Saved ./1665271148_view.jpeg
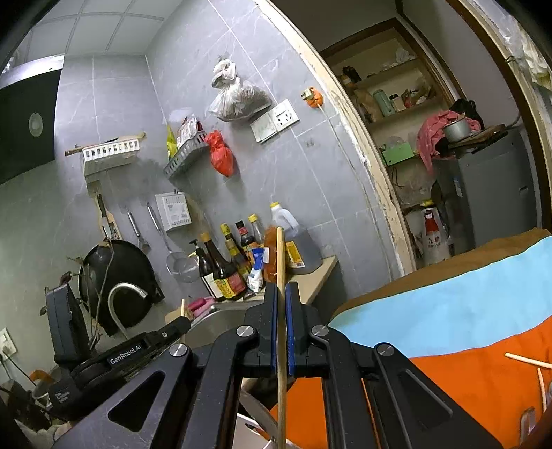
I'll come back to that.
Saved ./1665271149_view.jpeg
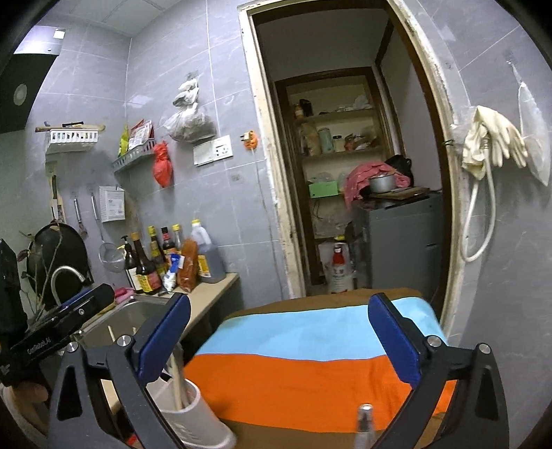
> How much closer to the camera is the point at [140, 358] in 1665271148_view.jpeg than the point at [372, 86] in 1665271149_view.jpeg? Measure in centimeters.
142.4 centimeters
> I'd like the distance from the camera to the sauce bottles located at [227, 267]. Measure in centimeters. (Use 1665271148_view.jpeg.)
74.1 centimeters
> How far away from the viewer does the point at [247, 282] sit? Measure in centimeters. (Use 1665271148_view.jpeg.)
78.2 centimeters
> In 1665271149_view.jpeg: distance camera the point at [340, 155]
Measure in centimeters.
191.3 centimeters
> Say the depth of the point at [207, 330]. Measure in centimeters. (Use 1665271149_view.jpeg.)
83.2 centimeters
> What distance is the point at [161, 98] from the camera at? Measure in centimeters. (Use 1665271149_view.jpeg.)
78.3 centimeters
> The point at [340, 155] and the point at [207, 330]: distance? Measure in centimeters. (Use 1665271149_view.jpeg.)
180.9 centimeters
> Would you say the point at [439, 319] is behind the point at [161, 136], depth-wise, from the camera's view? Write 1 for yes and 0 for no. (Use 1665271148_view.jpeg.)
0
